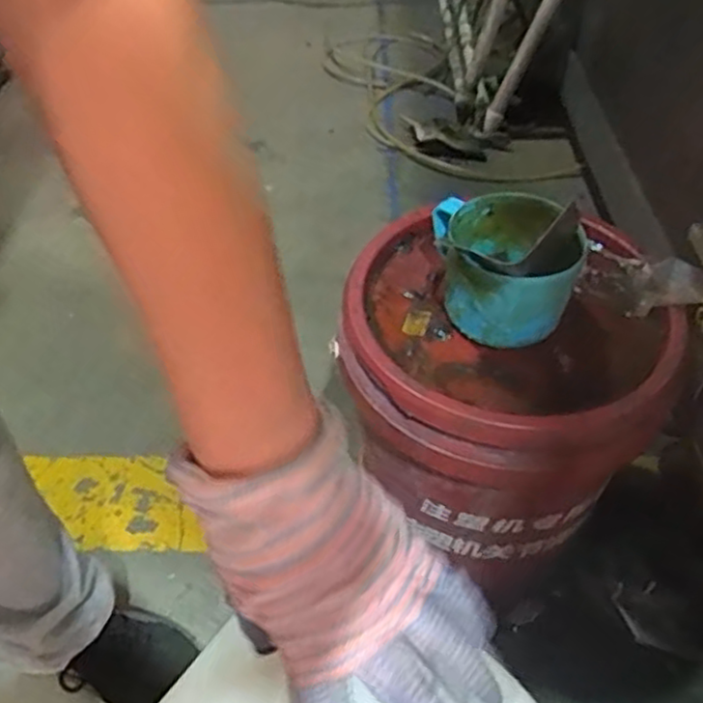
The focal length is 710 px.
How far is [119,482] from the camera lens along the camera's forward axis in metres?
0.923

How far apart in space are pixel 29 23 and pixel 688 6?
117.0 centimetres

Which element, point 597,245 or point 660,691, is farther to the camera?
point 660,691

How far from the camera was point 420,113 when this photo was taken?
4.987 feet

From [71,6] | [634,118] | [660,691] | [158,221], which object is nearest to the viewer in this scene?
[71,6]

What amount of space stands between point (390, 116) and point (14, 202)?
75.8 centimetres

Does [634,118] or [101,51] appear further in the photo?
[634,118]

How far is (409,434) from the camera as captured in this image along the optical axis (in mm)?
583

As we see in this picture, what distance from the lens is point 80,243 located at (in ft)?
4.020

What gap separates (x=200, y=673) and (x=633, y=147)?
1233mm

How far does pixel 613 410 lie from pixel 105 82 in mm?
432

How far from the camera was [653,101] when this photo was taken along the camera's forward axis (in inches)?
48.60

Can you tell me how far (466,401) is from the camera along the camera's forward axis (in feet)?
1.865

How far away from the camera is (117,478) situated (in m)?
0.927

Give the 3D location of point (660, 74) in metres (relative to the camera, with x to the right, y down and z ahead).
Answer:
(0.523, -0.469, 1.204)

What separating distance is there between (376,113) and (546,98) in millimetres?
346

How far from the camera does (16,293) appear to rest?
46.20 inches

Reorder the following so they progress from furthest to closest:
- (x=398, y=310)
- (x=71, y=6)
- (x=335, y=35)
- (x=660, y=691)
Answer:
(x=335, y=35), (x=660, y=691), (x=398, y=310), (x=71, y=6)

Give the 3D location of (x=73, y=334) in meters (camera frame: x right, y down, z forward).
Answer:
(-0.428, -0.026, 1.094)

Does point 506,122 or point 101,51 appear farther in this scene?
point 506,122

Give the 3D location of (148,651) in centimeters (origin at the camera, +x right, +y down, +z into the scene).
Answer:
(-20.8, 30.7, 72.8)

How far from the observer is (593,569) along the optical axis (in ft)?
2.677

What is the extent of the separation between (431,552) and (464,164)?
3.748ft
